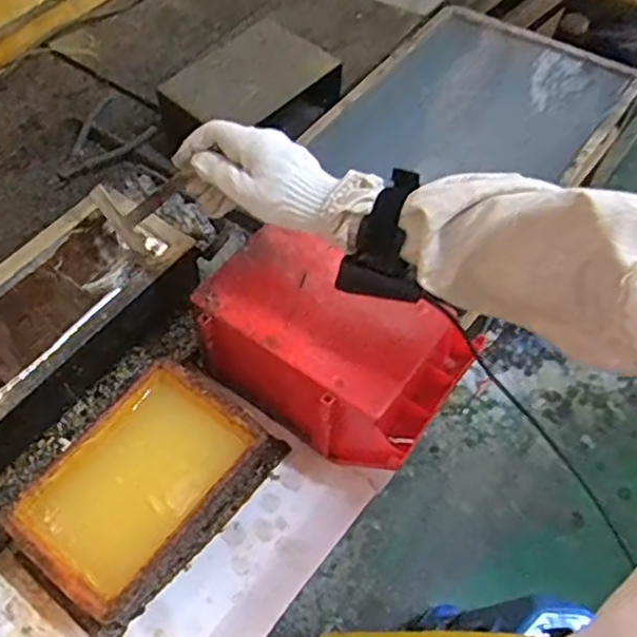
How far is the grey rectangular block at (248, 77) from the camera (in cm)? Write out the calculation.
Opposite edges: (172, 151), (328, 53)
True size: about 25.4 cm
Apparent size = sqrt((328 - 172)^2 + (151 - 53)^2) = 184 px
Focal length: about 640 px
Depth = focal length * true size / apparent size = 640 * 25.4 / 184 = 88.3 cm
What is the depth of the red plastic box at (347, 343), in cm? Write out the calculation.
Opposite edges: (215, 270), (433, 420)
True size: about 25.1 cm
Apparent size = sqrt((433 - 215)^2 + (420 - 270)^2) = 265 px
Depth = focal length * true size / apparent size = 640 * 25.1 / 265 = 60.6 cm
